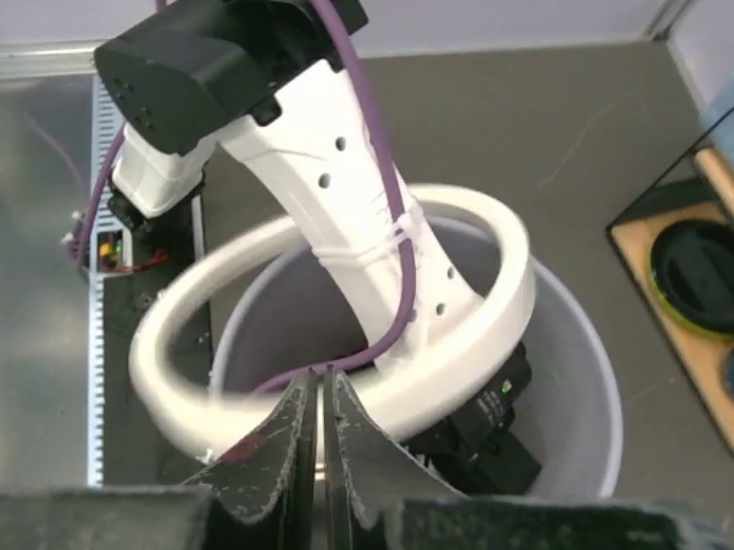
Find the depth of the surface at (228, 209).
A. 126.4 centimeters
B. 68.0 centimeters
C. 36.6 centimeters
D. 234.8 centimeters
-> B. 68.0 centimeters
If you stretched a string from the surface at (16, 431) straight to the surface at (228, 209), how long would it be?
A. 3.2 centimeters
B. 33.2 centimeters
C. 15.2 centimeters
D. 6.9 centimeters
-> B. 33.2 centimeters
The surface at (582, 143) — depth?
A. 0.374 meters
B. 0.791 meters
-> B. 0.791 meters
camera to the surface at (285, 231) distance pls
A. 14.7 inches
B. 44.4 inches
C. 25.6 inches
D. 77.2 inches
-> A. 14.7 inches
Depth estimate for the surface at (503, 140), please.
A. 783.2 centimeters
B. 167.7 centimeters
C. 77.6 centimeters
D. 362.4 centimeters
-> C. 77.6 centimeters
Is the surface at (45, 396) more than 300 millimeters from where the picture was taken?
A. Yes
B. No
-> A. Yes
